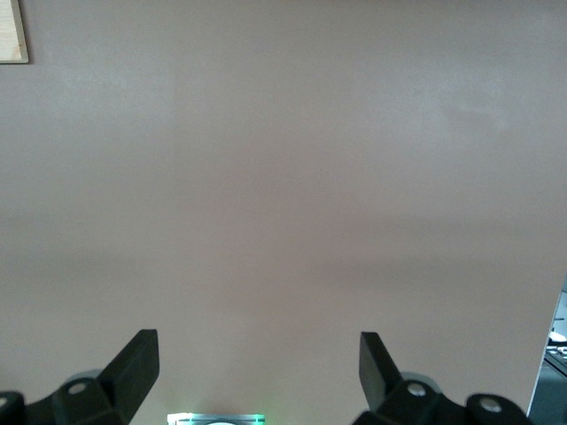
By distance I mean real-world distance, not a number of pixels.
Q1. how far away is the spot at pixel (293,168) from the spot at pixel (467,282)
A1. 40.7cm

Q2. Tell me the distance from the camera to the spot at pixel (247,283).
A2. 63.9cm

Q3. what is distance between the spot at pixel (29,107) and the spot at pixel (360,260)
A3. 61.6cm

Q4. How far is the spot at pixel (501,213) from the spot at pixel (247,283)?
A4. 49.3cm

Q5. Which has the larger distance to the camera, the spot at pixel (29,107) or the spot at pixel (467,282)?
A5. the spot at pixel (467,282)

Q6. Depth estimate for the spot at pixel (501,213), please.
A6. 63.7cm

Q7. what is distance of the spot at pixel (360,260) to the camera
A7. 64.1cm

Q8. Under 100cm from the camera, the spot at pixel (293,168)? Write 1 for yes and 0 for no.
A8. 1

